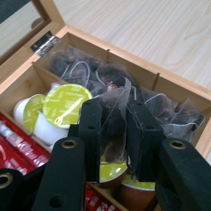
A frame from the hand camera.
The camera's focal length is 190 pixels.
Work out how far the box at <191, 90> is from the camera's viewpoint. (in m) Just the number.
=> 0.212
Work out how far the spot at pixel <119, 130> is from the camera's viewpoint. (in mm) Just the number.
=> 103
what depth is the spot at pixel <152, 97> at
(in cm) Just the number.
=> 23.0
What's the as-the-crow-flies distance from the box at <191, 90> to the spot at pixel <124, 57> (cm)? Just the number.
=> 8.6
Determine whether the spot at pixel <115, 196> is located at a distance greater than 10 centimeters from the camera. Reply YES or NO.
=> YES
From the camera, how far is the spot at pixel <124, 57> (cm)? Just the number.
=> 23.9
